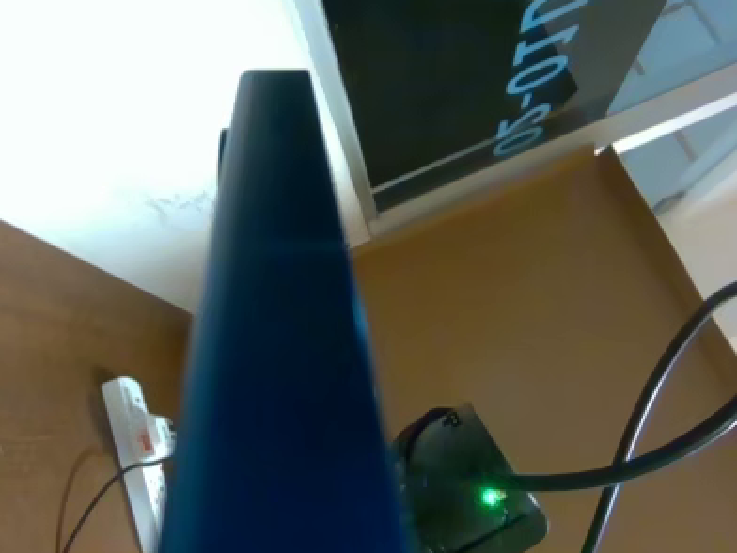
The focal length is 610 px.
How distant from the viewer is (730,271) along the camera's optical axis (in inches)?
85.60

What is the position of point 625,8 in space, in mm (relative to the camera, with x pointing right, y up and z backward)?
(319, 339, -837)

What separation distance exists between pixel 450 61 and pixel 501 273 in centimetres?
42.6

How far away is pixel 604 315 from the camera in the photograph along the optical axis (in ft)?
3.431

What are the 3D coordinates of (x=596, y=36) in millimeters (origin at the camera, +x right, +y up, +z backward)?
(297, 316, -868)

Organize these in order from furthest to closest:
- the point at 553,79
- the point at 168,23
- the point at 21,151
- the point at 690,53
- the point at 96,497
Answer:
the point at 690,53 > the point at 553,79 > the point at 96,497 > the point at 21,151 > the point at 168,23

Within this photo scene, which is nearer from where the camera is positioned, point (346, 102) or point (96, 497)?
point (96, 497)

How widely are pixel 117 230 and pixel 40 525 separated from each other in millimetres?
365

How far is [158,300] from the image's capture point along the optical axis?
975mm

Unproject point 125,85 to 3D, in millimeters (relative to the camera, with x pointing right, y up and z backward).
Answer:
(-210, 165, -507)

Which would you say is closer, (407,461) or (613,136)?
(407,461)

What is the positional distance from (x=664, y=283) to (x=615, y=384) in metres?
0.183

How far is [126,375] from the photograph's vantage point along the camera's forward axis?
745 mm

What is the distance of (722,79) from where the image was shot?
115.7cm

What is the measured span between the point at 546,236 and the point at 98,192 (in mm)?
751

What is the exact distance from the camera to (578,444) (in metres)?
0.996

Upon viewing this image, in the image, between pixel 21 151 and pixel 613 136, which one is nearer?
pixel 21 151

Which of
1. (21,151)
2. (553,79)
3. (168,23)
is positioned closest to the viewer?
(168,23)

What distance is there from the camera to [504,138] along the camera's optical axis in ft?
3.467

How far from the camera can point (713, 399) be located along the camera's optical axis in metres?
0.990

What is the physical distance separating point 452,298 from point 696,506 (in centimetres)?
47.1

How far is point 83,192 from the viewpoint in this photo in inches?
24.35

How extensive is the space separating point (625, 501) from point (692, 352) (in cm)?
25.1
